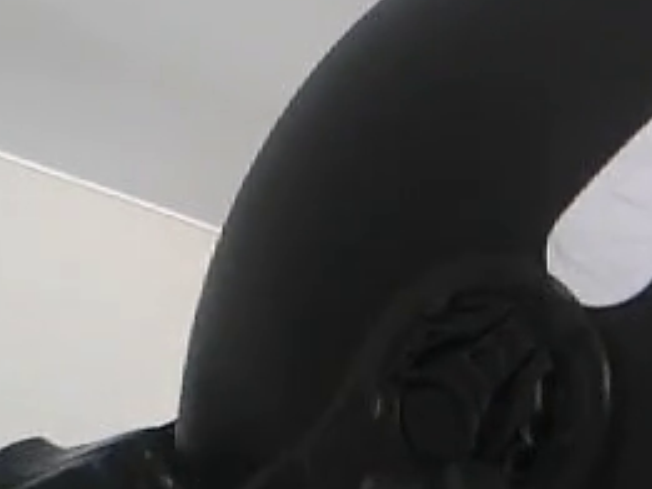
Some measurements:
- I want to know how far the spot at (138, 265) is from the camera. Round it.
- 0.89 metres
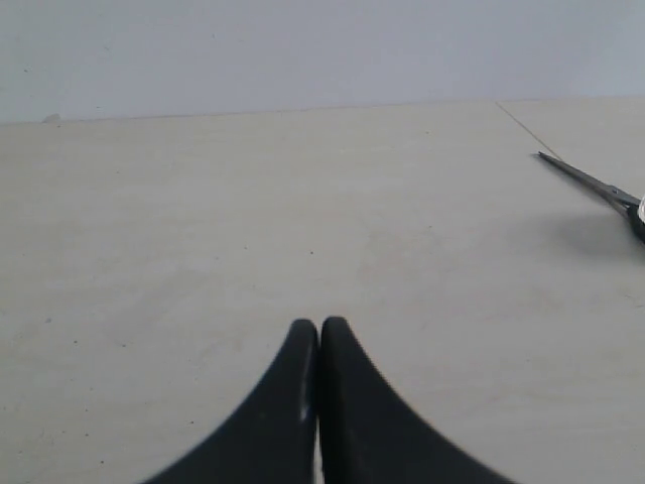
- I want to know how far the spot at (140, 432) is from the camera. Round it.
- 0.29 metres
